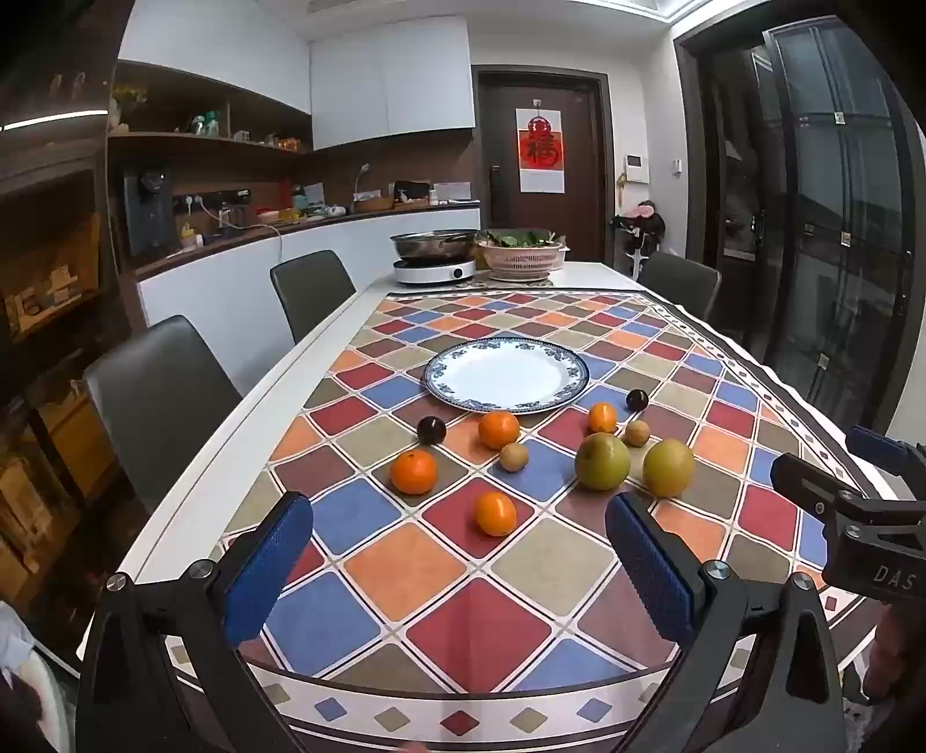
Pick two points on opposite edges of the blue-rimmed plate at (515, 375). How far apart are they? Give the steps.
Real size ~ 21.5 cm
Edges: (425, 370), (589, 379)
Apparent size = sqrt((589 - 425)**2 + (379 - 370)**2) = 164 px
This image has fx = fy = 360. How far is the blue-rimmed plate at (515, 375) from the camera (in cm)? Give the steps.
Depth = focal length * real size / apparent size = 360 * 21.5 / 164 = 47.2 cm
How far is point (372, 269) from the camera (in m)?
2.100
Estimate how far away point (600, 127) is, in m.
1.864
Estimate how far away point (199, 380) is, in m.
0.706
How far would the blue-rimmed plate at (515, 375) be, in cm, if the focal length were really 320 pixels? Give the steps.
Depth = focal length * real size / apparent size = 320 * 21.5 / 164 = 42.0 cm
